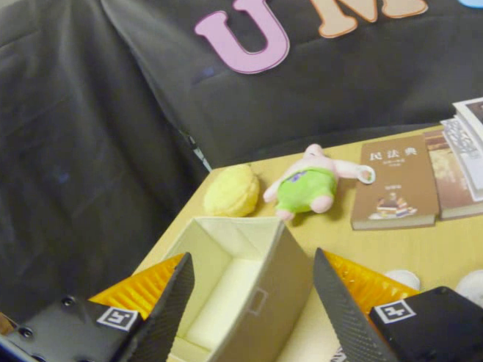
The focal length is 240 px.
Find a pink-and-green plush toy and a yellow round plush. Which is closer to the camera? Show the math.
Pink-and-green plush toy: at (302, 189), depth ~ 47.5 cm
Yellow round plush: at (230, 198), depth ~ 60.0 cm
Comparison: 47.5 < 60.0
Closer: pink-and-green plush toy
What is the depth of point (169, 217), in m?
0.952
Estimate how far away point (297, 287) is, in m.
0.327
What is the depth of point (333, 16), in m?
0.552
